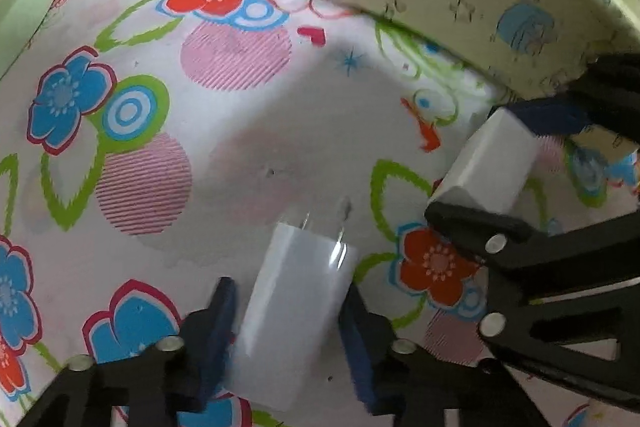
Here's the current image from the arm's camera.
From the image, the width of the smaller charger is estimated at 1.0 inches.
Along the camera's viewing axis, the smaller charger is 3.4 inches out.
